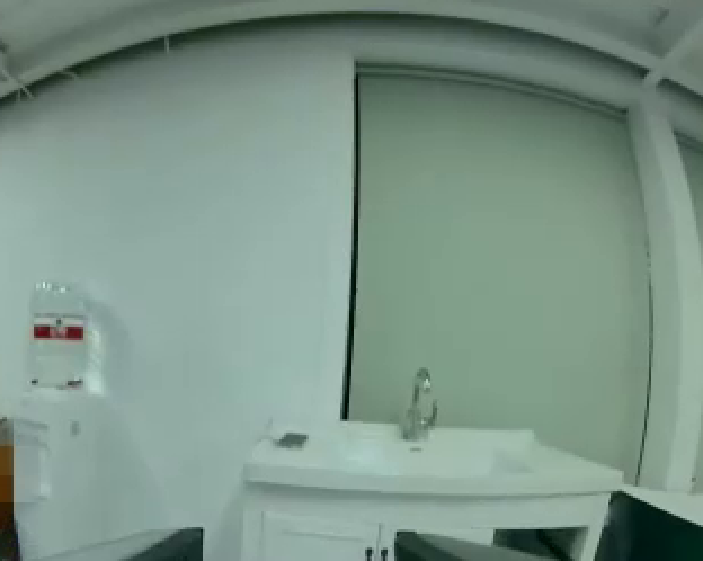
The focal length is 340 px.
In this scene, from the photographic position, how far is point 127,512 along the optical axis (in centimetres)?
103.5

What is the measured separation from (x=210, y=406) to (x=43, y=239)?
3.926 feet

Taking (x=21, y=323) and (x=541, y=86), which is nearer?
(x=21, y=323)

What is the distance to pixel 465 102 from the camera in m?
1.56

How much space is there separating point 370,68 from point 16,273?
1.97m

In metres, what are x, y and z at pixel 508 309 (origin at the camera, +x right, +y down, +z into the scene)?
(0.636, 0.099, 1.366)

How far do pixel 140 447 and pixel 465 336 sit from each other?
1.40 metres

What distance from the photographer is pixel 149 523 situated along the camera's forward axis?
103.0 cm

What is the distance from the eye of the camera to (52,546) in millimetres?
750

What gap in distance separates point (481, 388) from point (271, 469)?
942mm

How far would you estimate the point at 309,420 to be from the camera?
116.1 cm

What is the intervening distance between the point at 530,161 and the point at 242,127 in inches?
49.36

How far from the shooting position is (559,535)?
752mm

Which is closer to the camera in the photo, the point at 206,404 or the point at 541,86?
the point at 206,404

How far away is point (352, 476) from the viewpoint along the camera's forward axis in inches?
25.59

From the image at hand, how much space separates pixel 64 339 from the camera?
1.02 metres

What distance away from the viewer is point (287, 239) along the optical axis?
130.9 cm

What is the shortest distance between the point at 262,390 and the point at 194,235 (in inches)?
26.84

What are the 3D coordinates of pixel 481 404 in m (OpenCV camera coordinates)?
(0.524, 0.464, 1.270)

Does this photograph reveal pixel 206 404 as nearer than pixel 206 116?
Yes

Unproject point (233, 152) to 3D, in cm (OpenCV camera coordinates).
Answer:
(-47.1, -55.1, 137.9)
